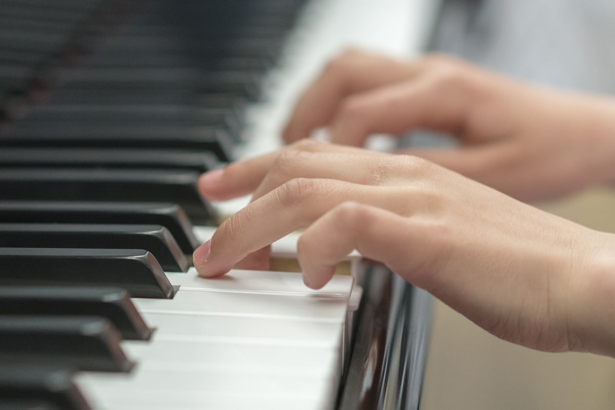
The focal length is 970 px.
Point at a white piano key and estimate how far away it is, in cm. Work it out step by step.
Position in the image: (247, 305)
Edges: (132, 299), (345, 308)
Apparent size = √((345 − 132)² + (308 − 299)²) = 213 px
Physical size ≈ 5.5 cm
Distance = focal length × physical size / apparent size = 970 × 5.5 / 213 = 25.0 cm
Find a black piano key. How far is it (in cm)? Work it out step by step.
Position in the image: (135, 113)
Edges: (31, 111), (238, 117)
Apparent size = √((238 − 31)² + (117 − 111)²) = 207 px
Physical size ≈ 8.0 cm
Distance = focal length × physical size / apparent size = 970 × 8.0 / 207 = 37.5 cm
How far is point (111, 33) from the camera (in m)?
0.454
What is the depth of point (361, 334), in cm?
26.3
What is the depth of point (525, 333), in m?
0.265
